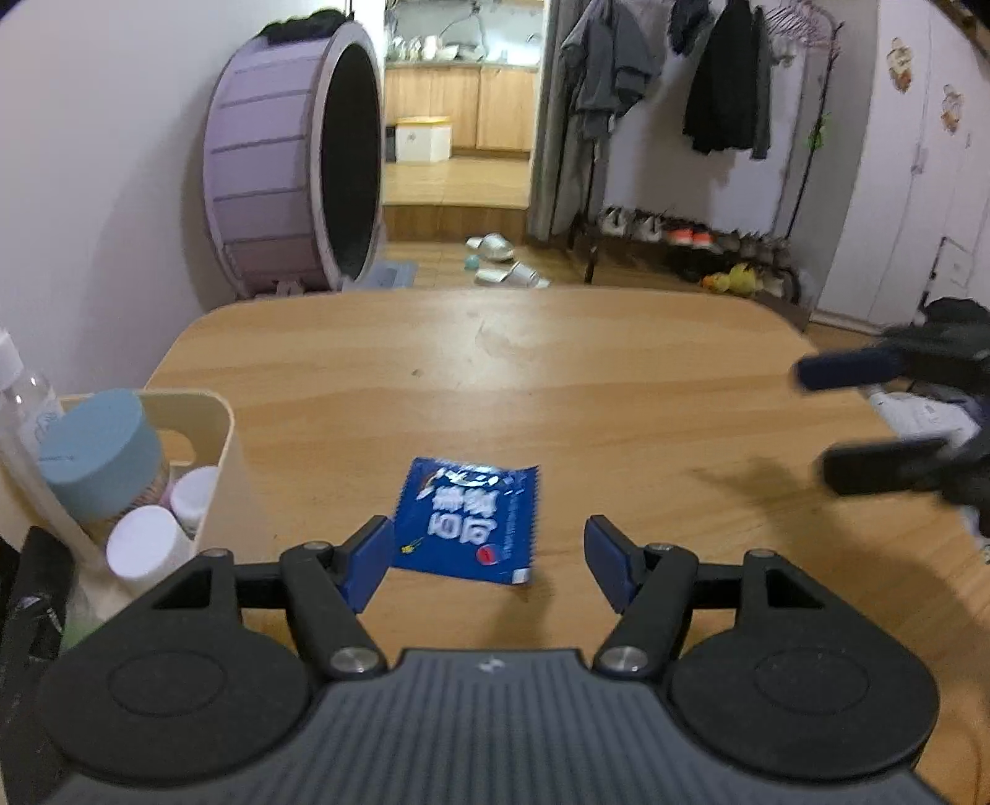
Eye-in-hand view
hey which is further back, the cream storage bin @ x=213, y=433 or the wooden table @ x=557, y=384 The wooden table.
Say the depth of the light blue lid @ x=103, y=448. 11 cm.
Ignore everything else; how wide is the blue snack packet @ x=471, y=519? 6 cm.
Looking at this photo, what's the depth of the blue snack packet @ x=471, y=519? 20 cm.
